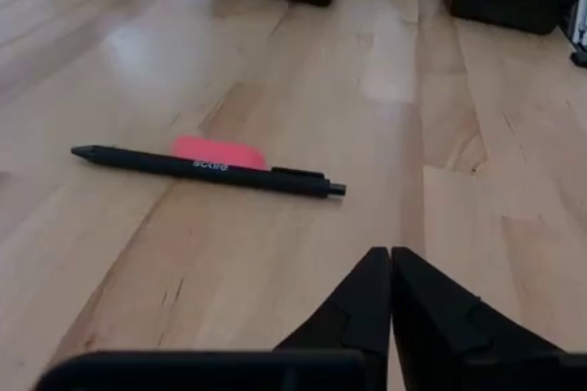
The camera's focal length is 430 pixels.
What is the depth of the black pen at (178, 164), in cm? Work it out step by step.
Real size: about 14.5 cm
Edge pixels: (72, 149), (344, 188)
Apparent size = sqrt((344 - 72)^2 + (188 - 149)^2) = 275 px
Distance from the camera = focal length * real size / apparent size = 430 * 14.5 / 275 = 22.7 cm
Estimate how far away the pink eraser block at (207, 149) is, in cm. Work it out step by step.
Real size: about 5.1 cm
Edge pixels: (173, 145), (264, 158)
Apparent size = sqrt((264 - 173)^2 + (158 - 145)^2) = 92 px
Distance from the camera = focal length * real size / apparent size = 430 * 5.1 / 92 = 23.8 cm
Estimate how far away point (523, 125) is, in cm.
34.6
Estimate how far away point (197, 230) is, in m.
0.21
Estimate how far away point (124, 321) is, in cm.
16.8
